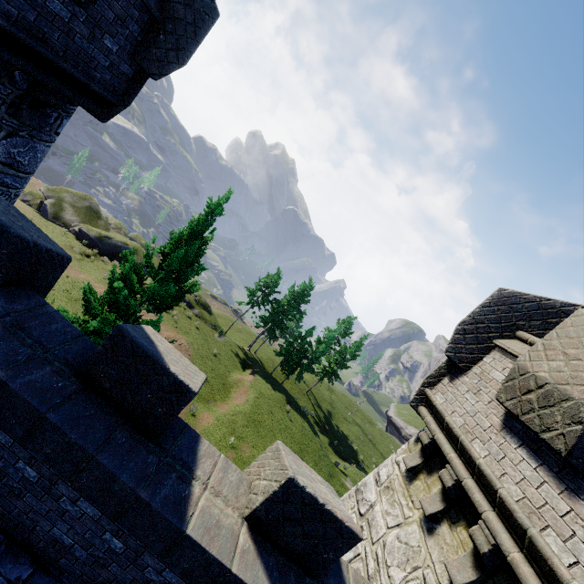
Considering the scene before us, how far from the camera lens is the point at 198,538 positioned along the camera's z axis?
3420mm

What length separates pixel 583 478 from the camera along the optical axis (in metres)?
3.29

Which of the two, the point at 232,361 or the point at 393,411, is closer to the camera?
the point at 232,361

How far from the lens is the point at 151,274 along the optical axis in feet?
33.1

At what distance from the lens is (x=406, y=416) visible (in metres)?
68.6

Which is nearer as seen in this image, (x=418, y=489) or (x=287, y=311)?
(x=418, y=489)

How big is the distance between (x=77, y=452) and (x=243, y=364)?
3485cm

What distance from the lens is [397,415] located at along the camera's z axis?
68.6 meters

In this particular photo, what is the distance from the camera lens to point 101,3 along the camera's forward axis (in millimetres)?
4504

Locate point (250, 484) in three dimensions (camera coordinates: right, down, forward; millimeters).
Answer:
(-652, 3017, 4586)

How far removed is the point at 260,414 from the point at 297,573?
26.1 metres

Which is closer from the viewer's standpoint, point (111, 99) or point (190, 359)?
point (111, 99)

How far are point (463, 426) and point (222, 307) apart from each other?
7578 centimetres

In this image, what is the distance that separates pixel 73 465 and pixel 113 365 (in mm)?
1147

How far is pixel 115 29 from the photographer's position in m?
4.94

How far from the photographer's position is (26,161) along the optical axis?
5926 millimetres

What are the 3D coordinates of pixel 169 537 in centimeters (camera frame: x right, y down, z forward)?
(-143, 286, 340)

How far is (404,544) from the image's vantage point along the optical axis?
488cm

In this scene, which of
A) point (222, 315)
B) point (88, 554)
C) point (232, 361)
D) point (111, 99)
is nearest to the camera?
point (88, 554)

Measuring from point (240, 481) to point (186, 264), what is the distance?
7596mm

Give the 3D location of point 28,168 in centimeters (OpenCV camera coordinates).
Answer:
(-546, -256, 605)

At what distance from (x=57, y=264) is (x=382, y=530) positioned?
730cm

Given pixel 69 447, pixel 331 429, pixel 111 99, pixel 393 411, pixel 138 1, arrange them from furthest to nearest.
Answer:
pixel 393 411, pixel 331 429, pixel 111 99, pixel 138 1, pixel 69 447
